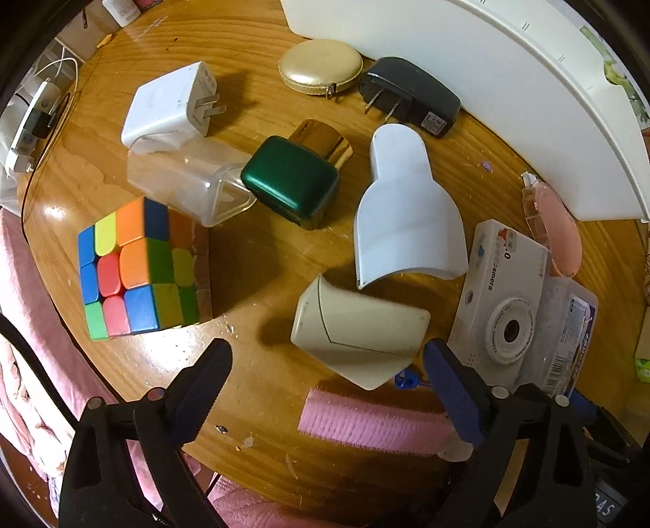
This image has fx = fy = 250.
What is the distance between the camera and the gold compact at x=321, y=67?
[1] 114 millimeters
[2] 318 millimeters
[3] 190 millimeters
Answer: 1
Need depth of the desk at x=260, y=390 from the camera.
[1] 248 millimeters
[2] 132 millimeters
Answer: 2
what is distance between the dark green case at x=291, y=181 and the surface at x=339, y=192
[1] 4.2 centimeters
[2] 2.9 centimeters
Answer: 1
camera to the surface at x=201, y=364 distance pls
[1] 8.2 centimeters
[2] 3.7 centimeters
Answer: 1
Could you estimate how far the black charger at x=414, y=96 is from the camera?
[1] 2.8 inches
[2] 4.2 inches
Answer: 2
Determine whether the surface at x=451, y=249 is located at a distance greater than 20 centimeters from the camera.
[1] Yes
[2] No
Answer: 2
